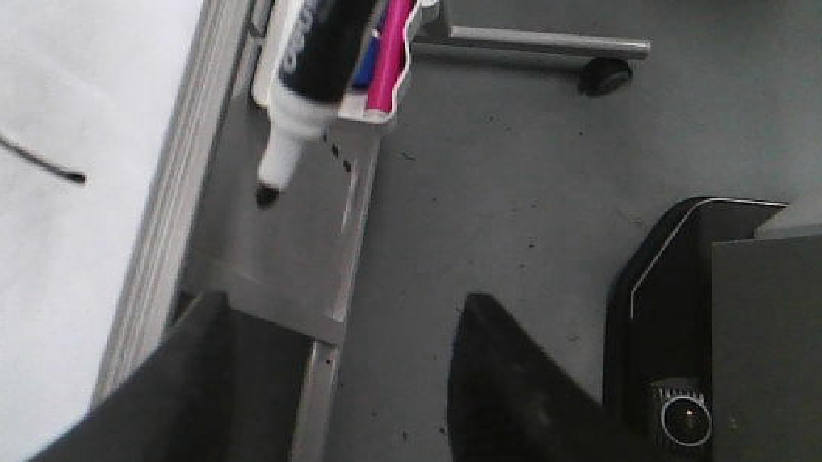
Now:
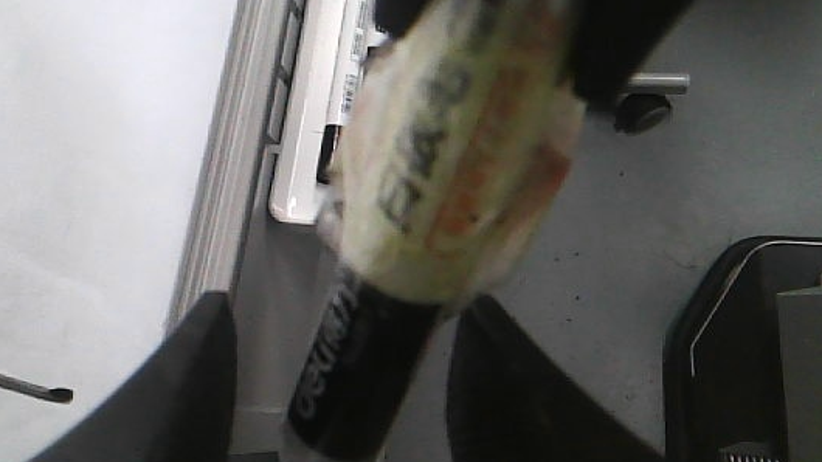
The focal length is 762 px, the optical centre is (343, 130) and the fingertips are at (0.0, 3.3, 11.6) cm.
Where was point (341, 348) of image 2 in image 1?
[317, 10]
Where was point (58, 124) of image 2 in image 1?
out of view
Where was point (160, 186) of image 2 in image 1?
[165, 20]
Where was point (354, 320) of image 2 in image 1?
out of view
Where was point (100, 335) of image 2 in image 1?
[111, 136]
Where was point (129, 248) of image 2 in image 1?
[138, 68]
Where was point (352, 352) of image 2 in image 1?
[325, 10]
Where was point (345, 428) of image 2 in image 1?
[314, 69]
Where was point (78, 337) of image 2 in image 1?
[93, 134]
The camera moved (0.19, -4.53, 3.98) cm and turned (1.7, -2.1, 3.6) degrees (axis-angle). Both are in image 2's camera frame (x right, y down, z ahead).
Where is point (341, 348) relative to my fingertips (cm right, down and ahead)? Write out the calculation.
Same point in image 1: (317, 10)
Lens distortion: small
With the camera's turn undone = (317, 10) rotated by (-1.7, 2.1, -3.6) degrees = (338, 34)
Disparity in y = 34 - 348 = -314 px
Pixels from centre = 34 - 130 = -96 px
Depth = (focal length * move down - pixels from centre * move ahead) / disparity = (762 * (-4.53) - (-96) * 3.98) / (-314) = (-3451.86 - (-382.08)) / (-314) = -3069.78 / (-314) = 9.8 cm
Right of the camera = (x - centre x) * depth / focal length = (341 - 343) * 9.8 / 762 = 0.0 cm
Down from the camera = (y - centre y) * depth / focal length = (348 - 130) * 9.8 / 762 = 2.8 cm
Offset = (right, down, depth) - fingertips = (0.0, 2.8, 9.8) - (0.0, 3.3, 11.6) = (0.0, -0.5, -1.8) cm
Between the fingers? maybe
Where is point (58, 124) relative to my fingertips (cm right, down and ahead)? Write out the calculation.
Same point in image 1: out of view, so can't triangulate
Estimated depth ≈ 22.4 cm
Right of the camera = (x - centre x) * depth / focal length = (58 - 343) * 22.4 / 762 = -8.4 cm
Down from the camera = (y - centre y) * depth / focal length = (124 - 130) * 22.4 / 762 = -0.2 cm
Offset = (right, down, depth) - fingertips = (-8.4, -0.2, 22.4) - (0.0, 3.3, 11.6) = (-8.4, -3.5, 10.8) cm
Between the fingers? no
